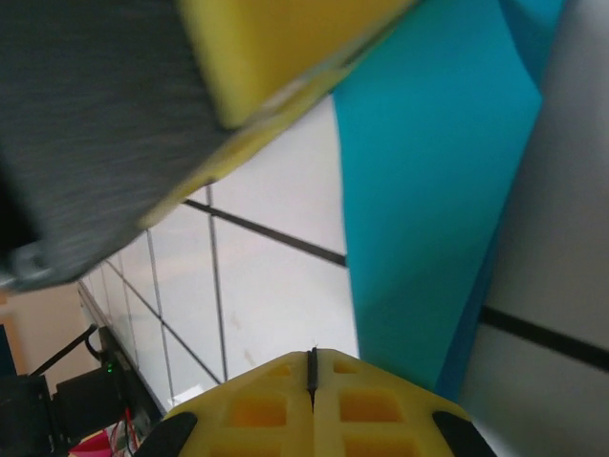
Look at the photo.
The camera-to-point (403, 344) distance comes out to 9.5 cm.
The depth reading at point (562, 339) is 6.9 cm.
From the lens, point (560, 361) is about 7.0 cm away.
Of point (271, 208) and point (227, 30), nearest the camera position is point (227, 30).
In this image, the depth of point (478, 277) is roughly 7.7 cm.
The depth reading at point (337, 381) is 7.3 cm.
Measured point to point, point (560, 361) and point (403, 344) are 3.4 cm apart.
